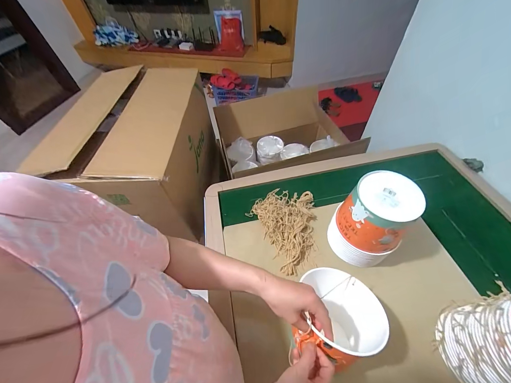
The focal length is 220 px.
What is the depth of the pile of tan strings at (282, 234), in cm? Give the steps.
Endpoints: (286, 190), (286, 275)
Physical size ≈ 26.4 cm
Size in the image = 275 - 190 = 85 px
Depth = focal length * physical size / size in the image = 220 * 26.4 / 85 = 68.3 cm
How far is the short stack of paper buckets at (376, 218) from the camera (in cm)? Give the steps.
Endpoints: (407, 177), (343, 261)
Physical size ≈ 26.1 cm
Size in the image = sqrt((407 - 343)^2 + (261 - 177)^2) = 106 px
Depth = focal length * physical size / size in the image = 220 * 26.1 / 106 = 54.2 cm
